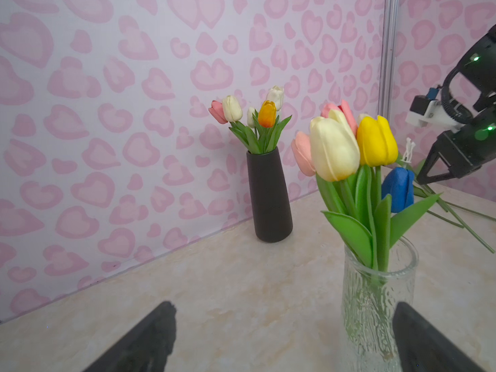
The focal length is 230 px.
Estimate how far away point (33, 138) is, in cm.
41.8
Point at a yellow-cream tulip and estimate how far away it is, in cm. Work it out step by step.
Position in the image: (333, 145)
Opposite edges: (330, 118), (339, 180)
Size in pixels = √((339 - 330)² + (180 - 118)²) = 63 px
Physical size ≈ 4.0 cm
Depth = focal length · physical size / size in pixels = 230 · 4.0 / 63 = 14.6 cm
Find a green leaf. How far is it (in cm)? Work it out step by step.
Position in the image: (356, 236)
Opposite edges: (344, 241), (363, 225)
Size in pixels = √((363 - 344)² + (241 - 225)²) = 25 px
Physical size ≈ 2.0 cm
Depth = focal length · physical size / size in pixels = 230 · 2.0 / 25 = 18.4 cm
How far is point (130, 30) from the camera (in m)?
0.446
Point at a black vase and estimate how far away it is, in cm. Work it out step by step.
Position in the image: (268, 192)
Opposite edges: (263, 154), (275, 242)
Size in pixels = √((275 - 263)² + (242 - 154)²) = 89 px
Physical size ≈ 20.4 cm
Depth = focal length · physical size / size in pixels = 230 · 20.4 / 89 = 52.7 cm
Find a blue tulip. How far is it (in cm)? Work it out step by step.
Position in the image: (399, 181)
Opposite edges: (397, 212), (398, 167)
Size in pixels = √((398 - 397)² + (212 - 167)²) = 45 px
Physical size ≈ 4.1 cm
Depth = focal length · physical size / size in pixels = 230 · 4.1 / 45 = 21.0 cm
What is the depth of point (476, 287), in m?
0.394
